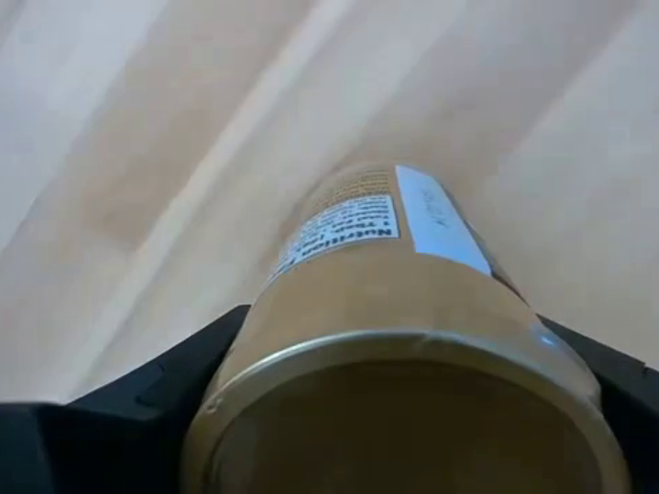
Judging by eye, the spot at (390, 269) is 0.071 metres from the camera.
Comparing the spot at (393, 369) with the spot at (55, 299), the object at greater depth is the spot at (55, 299).
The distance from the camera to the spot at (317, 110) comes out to 0.175 metres.
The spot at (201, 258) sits 0.187 metres from the camera.
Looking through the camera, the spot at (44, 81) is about 0.180 metres away.
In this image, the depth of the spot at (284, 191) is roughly 0.181 metres.
